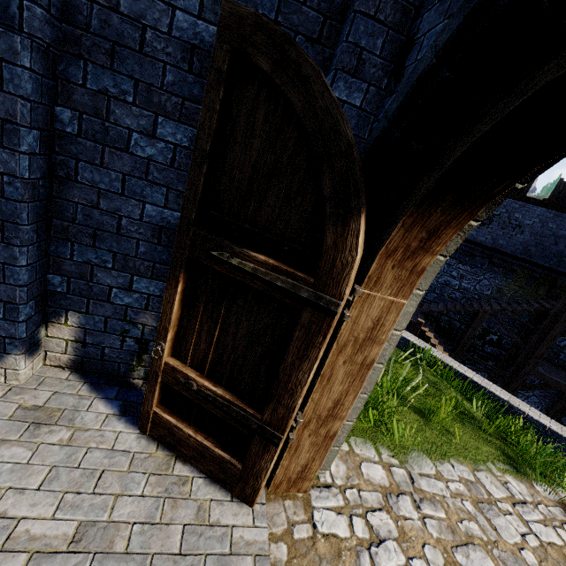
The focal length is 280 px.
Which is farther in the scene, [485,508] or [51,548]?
[485,508]

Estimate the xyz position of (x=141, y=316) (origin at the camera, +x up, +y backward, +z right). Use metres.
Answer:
(-0.36, -3.07, -1.53)

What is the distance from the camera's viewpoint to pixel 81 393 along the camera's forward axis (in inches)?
118

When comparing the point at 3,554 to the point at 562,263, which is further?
the point at 562,263

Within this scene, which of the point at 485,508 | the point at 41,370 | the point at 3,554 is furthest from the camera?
the point at 485,508

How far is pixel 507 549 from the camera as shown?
2953mm

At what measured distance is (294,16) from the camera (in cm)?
226

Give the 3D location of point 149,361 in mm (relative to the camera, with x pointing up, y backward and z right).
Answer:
(-911, -3293, -1559)

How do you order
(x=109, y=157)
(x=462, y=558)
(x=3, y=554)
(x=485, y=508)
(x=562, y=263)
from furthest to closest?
(x=562, y=263) > (x=485, y=508) > (x=462, y=558) > (x=109, y=157) > (x=3, y=554)

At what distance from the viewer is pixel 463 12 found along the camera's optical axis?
3.69ft

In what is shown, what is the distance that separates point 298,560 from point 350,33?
4143 millimetres

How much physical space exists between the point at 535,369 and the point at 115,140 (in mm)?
17673

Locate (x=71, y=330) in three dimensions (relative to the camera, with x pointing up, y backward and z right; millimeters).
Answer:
(-505, -3021, -2261)

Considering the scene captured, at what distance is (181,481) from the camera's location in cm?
253

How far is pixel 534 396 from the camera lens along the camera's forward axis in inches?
631

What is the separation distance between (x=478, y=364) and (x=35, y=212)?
21.1 meters

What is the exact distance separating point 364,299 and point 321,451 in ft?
5.10

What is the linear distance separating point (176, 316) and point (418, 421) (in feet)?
13.6

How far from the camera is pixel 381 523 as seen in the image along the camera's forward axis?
278cm

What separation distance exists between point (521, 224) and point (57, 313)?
63.6 ft

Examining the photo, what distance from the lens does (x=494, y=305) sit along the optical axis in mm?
13984

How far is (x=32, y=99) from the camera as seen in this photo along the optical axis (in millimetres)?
2061

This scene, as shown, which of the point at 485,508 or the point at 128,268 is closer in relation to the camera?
the point at 128,268
